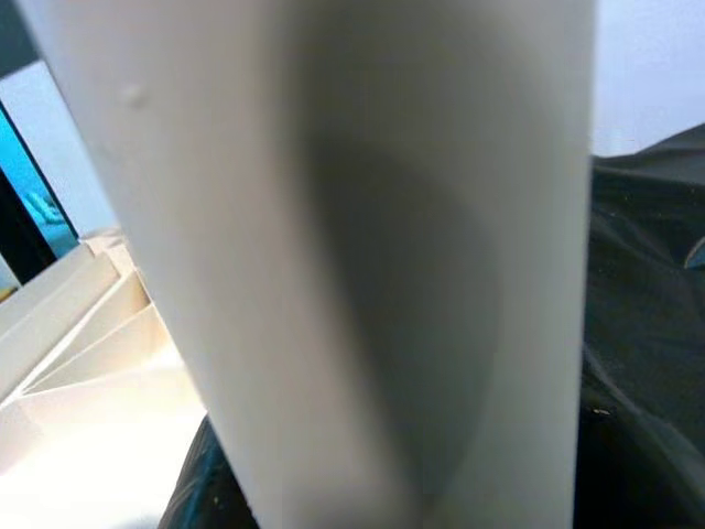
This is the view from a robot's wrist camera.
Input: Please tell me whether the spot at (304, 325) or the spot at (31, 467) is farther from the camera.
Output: the spot at (31, 467)
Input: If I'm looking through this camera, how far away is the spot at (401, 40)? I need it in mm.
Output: about 40 mm
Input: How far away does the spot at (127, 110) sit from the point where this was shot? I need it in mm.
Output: about 45 mm
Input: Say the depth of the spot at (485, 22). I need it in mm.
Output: about 42 mm
